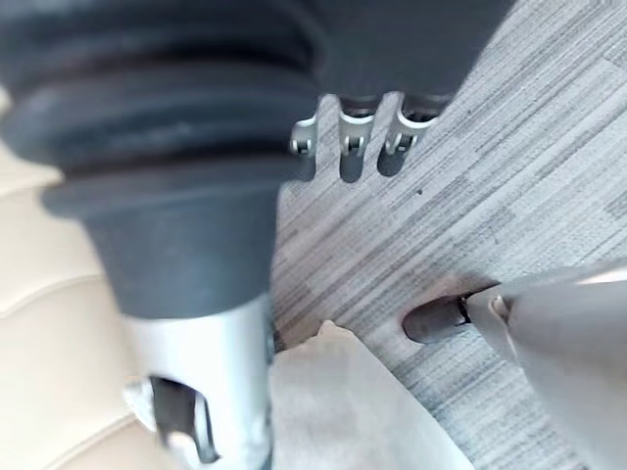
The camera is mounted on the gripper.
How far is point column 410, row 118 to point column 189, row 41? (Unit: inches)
4.4
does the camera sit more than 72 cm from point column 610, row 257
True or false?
false
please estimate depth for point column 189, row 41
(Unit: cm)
4.0
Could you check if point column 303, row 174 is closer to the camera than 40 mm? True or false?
false
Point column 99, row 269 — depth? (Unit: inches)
15.0
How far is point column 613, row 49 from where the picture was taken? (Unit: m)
0.496
